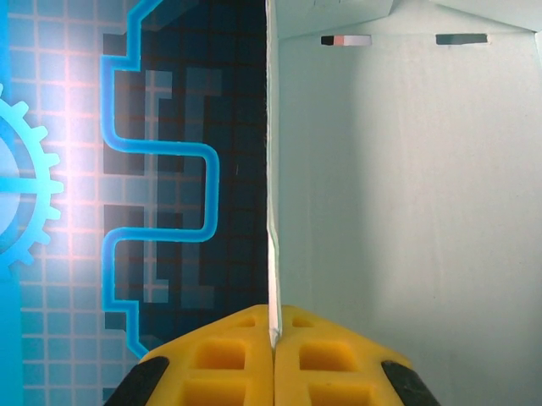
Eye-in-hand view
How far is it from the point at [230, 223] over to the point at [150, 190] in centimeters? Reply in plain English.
11.5 cm or so.
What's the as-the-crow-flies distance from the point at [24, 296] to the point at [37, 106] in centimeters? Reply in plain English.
25.3 cm
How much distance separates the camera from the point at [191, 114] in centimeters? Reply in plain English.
The depth is 42.6 cm.
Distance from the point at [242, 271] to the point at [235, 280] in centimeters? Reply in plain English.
Around 1.5 cm, point to point.
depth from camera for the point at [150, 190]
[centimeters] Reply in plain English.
43.5 cm, roughly.
